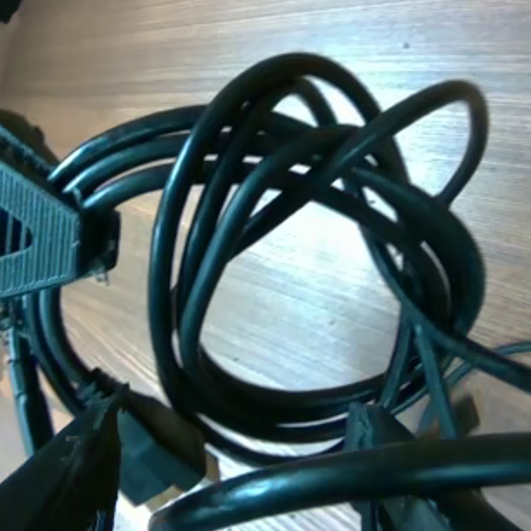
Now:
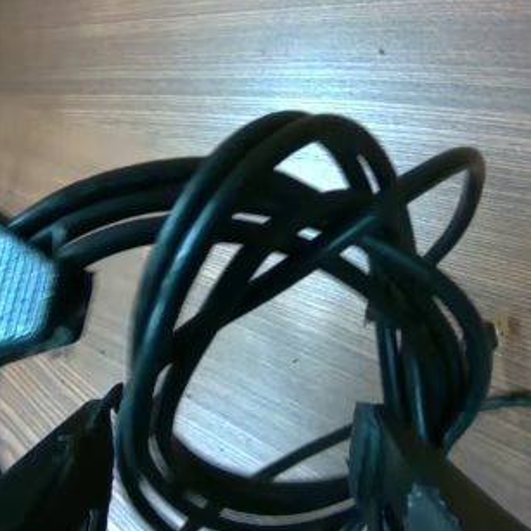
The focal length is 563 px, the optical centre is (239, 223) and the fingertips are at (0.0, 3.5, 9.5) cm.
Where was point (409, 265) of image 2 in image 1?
[399, 192]
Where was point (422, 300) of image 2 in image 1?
[418, 225]
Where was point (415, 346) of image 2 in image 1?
[415, 263]
